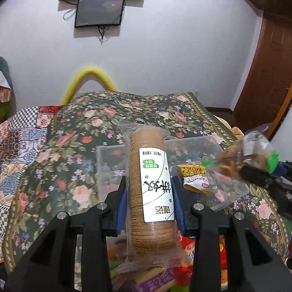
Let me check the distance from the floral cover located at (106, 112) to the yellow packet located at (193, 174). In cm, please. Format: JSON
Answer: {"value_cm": 31.1}
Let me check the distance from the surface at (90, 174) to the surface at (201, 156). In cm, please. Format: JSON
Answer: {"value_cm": 27.6}
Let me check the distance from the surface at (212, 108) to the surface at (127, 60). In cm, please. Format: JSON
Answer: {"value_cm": 144.4}
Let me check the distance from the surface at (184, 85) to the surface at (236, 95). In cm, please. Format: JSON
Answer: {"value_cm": 104.7}
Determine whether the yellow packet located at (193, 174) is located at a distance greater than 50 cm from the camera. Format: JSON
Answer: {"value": false}
